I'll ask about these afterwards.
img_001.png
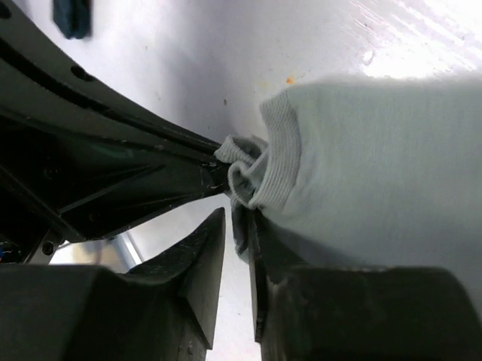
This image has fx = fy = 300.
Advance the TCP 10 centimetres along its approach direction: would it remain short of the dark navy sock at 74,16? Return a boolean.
true
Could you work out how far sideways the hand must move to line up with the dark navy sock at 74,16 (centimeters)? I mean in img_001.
left: 14.8
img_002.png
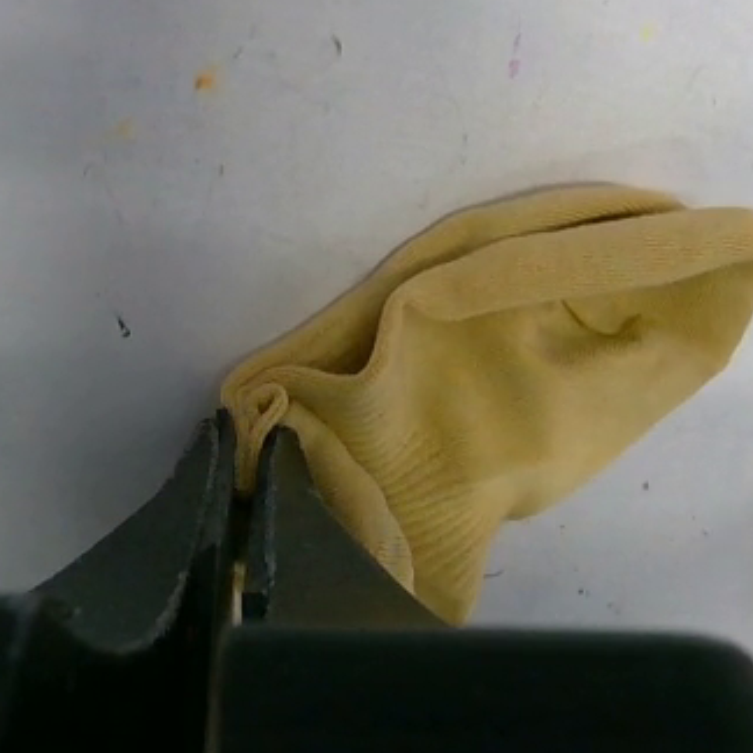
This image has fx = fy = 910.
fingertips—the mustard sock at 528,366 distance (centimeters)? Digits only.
5.0
